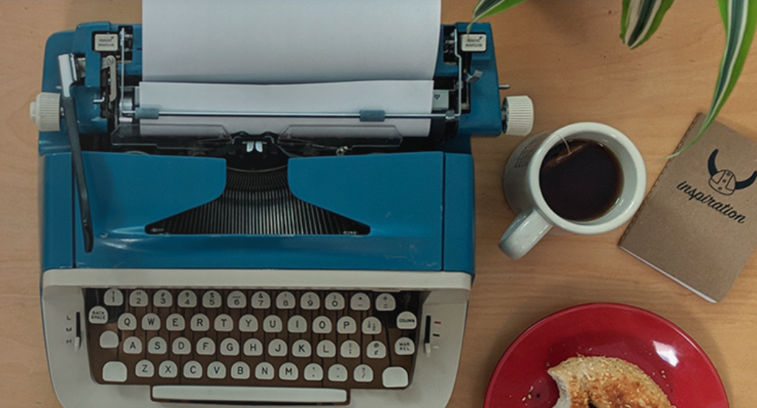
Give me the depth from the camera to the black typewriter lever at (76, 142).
About 23.6 inches.
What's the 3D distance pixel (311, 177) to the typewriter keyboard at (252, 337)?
About 6.3 inches.
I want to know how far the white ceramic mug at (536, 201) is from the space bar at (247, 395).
About 10.3 inches.
